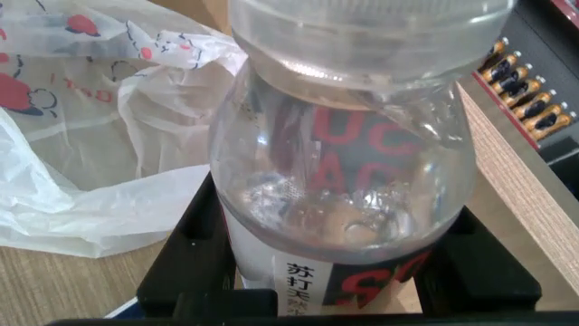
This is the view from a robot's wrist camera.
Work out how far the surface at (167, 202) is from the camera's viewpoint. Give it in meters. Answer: 0.242 meters
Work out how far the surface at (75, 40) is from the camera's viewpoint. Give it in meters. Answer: 0.253 meters
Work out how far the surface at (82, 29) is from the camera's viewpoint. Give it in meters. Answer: 0.255 meters
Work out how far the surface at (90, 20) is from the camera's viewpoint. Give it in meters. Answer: 0.257 meters
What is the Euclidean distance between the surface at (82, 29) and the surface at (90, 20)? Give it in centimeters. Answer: 1.0 centimeters
